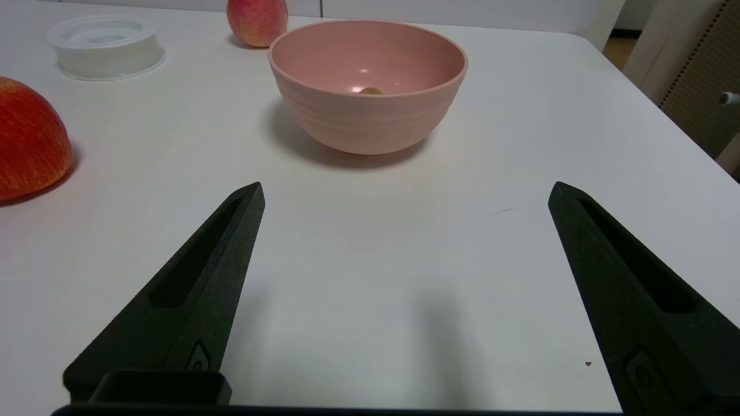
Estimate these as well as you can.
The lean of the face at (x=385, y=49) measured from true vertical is 16 deg.
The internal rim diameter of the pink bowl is 143 millimetres.
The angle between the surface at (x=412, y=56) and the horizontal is 73 deg.
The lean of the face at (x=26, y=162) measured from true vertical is 1 deg.
